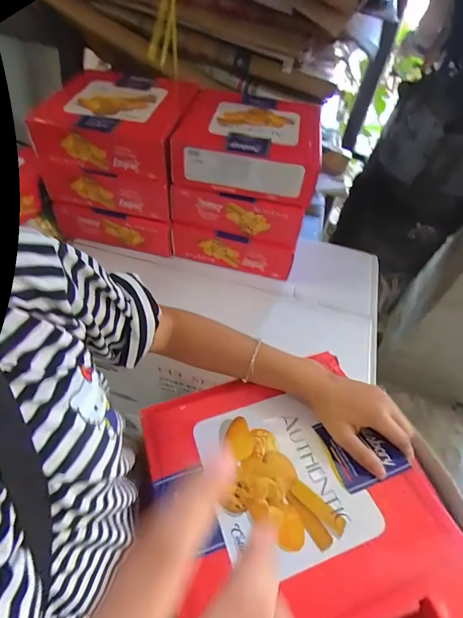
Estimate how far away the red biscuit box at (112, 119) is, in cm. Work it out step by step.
Opposite edges: (31, 112), (172, 132)
Actual span ≈ 30.0 cm
Span in the image = √((172 − 31)² + (132 − 112)²) = 142 px
Focal length ≈ 360 px
Distance from the camera = focal length × actual span ÷ span in the image = 360 × 30.0 ÷ 142 = 76.1 cm
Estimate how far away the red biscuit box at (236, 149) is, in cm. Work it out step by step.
Opposite edges: (171, 136), (320, 164)
Actual span ≈ 31.2 cm
Span in the image = √((320 − 171)² + (164 − 136)²) = 152 px
Distance from the camera = focal length × actual span ÷ span in the image = 360 × 31.2 ÷ 152 = 73.9 cm
